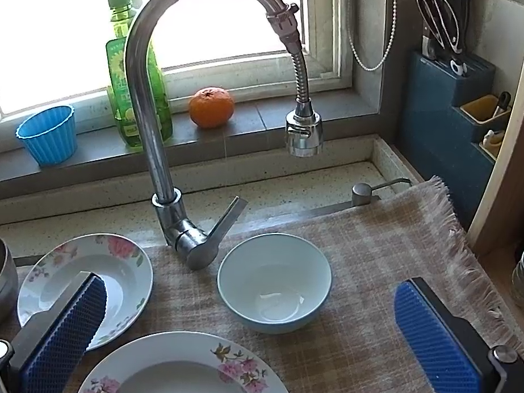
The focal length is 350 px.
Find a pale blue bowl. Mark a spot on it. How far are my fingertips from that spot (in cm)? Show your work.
Where the fingertips would meet: at (250, 275), depth: about 12.9 cm
Pale blue bowl: at (273, 281), depth: about 36.9 cm
Forward = object depth - fingertip depth = 36.9 - 12.9 = 24.0 cm
Right of the fingertips: about 2.8 cm
Down from the fingertips: about 7.6 cm
Distance = sqrt(forward^2 + right^2 + down^2) = sqrt(24.0^2 + 2.8^2 + 7.6^2) = 25.3 cm
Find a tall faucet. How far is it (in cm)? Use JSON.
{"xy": [152, 141], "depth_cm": 35.9}
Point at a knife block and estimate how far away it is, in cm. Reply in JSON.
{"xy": [449, 114], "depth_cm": 42.5}
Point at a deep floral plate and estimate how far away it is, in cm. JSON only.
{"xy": [120, 273], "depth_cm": 40.5}
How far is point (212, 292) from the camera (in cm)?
38.4
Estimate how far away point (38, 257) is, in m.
0.482
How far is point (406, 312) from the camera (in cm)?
10.1
